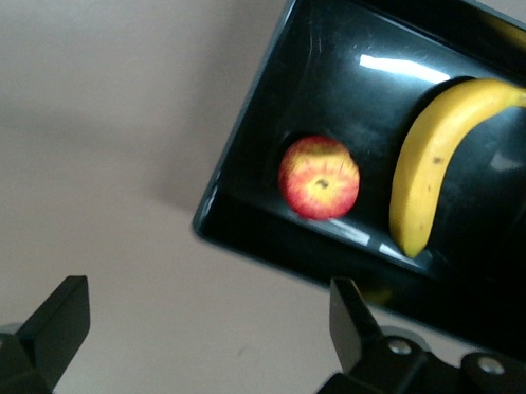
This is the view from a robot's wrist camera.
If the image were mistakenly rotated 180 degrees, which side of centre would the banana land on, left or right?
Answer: left
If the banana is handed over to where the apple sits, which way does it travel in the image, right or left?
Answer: left
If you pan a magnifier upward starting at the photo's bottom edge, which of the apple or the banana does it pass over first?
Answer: the apple
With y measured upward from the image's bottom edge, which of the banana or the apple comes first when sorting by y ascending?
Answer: the apple
